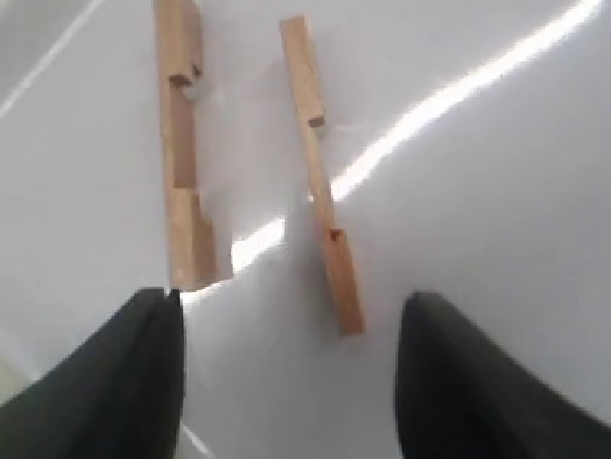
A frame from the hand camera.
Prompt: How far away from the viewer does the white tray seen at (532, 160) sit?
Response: 7.5 inches.

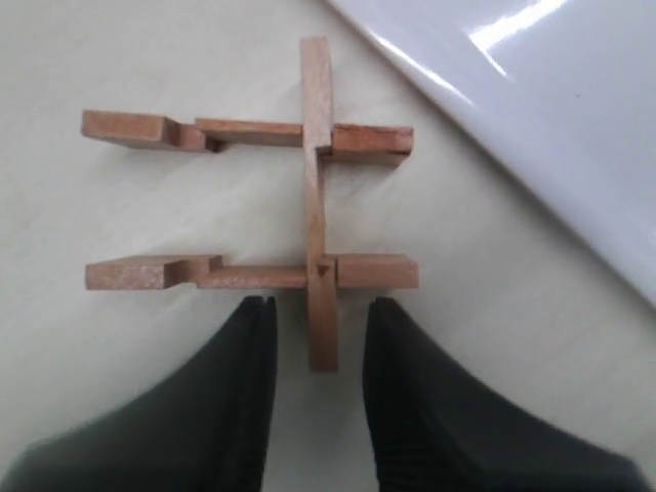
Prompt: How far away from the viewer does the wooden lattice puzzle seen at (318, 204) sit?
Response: 4.5 inches.

